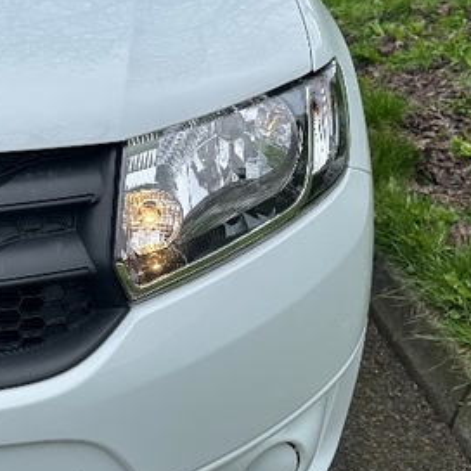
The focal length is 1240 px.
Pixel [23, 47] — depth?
about 154.2 centimeters
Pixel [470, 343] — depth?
about 239.2 centimeters
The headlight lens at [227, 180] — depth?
about 156.9 centimeters
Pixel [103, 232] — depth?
about 148.4 centimeters
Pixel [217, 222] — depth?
about 155.2 centimeters
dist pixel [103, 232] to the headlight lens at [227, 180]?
about 18.8 centimeters
